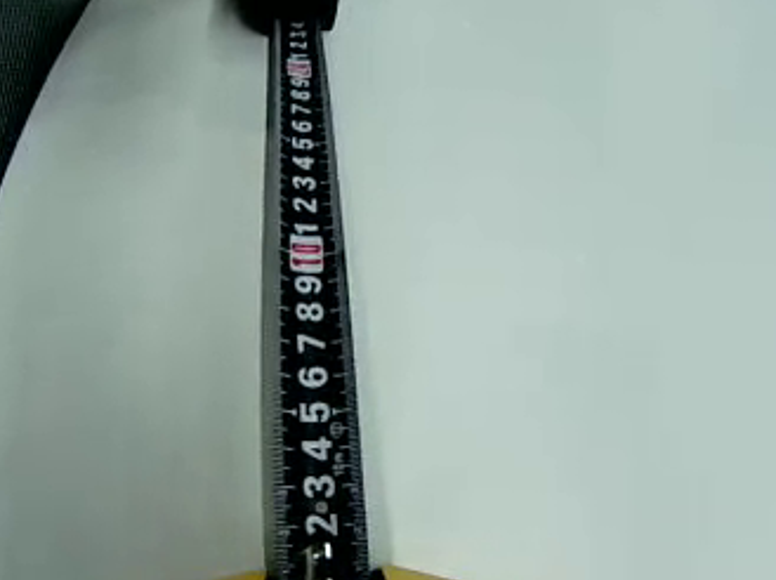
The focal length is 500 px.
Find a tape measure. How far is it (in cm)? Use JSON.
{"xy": [317, 531], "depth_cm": 11.7}
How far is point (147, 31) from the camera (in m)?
0.230
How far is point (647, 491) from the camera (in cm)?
13.1
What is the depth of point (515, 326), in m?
0.154
